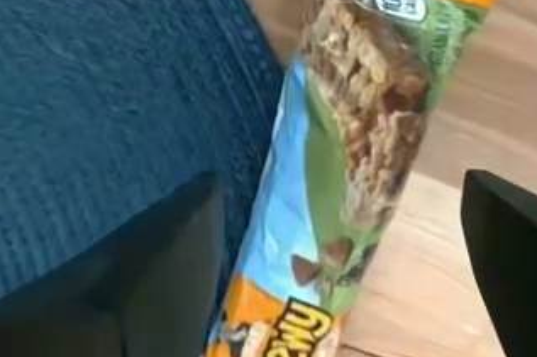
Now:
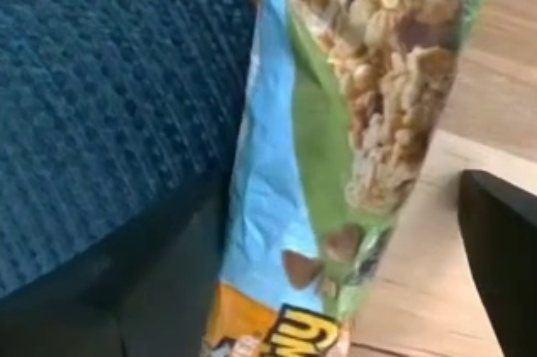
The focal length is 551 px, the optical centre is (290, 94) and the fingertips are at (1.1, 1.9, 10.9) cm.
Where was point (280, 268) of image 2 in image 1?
[289, 268]
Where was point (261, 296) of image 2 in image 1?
[273, 290]
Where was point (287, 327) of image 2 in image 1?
[291, 316]
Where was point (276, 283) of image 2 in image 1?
[285, 280]
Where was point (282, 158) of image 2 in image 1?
[295, 185]
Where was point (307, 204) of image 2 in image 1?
[311, 219]
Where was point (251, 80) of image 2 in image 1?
[276, 126]
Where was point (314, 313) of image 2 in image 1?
[313, 306]
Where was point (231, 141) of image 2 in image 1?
[257, 170]
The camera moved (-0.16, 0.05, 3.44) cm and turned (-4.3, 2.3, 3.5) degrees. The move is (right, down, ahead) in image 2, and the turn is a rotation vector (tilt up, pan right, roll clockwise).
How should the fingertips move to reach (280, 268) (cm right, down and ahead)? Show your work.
Match in image 1: (289, 268)
Lens distortion: small
Without the rotation = (289, 268) rotated by (4.3, -2.3, -3.5) degrees = (276, 224)
Disparity in y = 224 - 268 = -44 px
Pixels from centre = 224 - 94 = 130 px
Depth = (focal length * move down - pixels from centre * move ahead) / disparity = (551 * 0.05 - 130 * 3.44) / (-44) = (27.55 - 447.2) / (-44) = -419.65 / (-44) = 9.5 cm
Right of the camera = (x - centre x) * depth / focal length = (280 - 290) * 9.5 / 551 = -0.2 cm
Down from the camera = (y - centre y) * depth / focal length = (268 - 94) * 9.5 / 551 = 3.0 cm
Offset = (right, down, depth) - fingertips = (-0.2, 3.0, 9.5) - (1.1, 1.9, 10.9) = (-1.3, 1.1, -1.4) cm
Between the fingers? yes
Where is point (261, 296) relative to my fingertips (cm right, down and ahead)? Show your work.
Match in image 1: (273, 290)
Lens distortion: small
Without the rotation = (273, 290) rotated by (4.3, -2.3, -3.5) degrees = (262, 246)
Disparity in y = 246 - 296 = -50 px
Pixels from centre = 246 - 94 = 152 px
Depth = (focal length * move down - pixels from centre * move ahead) / disparity = (551 * 0.05 - 152 * 3.44) / (-50) = (27.55 - 522.88) / (-50) = -495.33 / (-50) = 9.9 cm
Right of the camera = (x - centre x) * depth / focal length = (261 - 290) * 9.9 / 551 = -0.5 cm
Down from the camera = (y - centre y) * depth / focal length = (296 - 94) * 9.9 / 551 = 3.6 cm
Offset = (right, down, depth) - fingertips = (-0.5, 3.6, 9.9) - (1.1, 1.9, 10.9) = (-1.6, 1.7, -1.0) cm
Between the fingers? maybe
